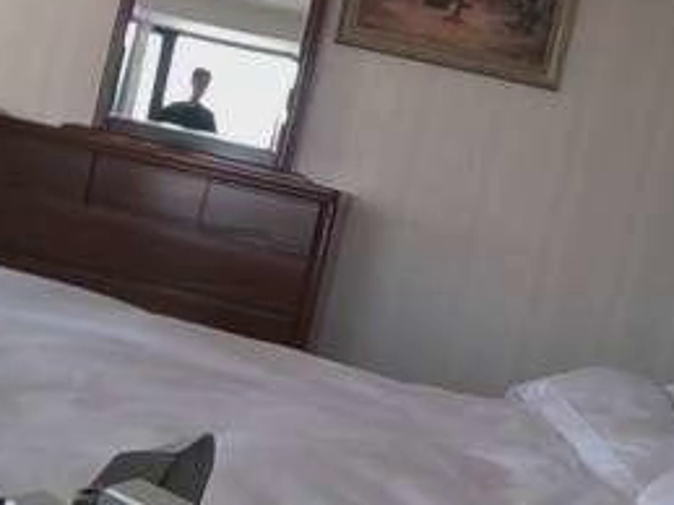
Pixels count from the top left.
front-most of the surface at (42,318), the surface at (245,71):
surface at (42,318)
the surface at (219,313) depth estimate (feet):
10.3
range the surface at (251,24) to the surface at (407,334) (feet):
4.0
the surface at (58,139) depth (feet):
10.4
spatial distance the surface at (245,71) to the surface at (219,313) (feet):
3.0
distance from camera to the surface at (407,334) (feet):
11.8
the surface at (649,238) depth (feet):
11.5
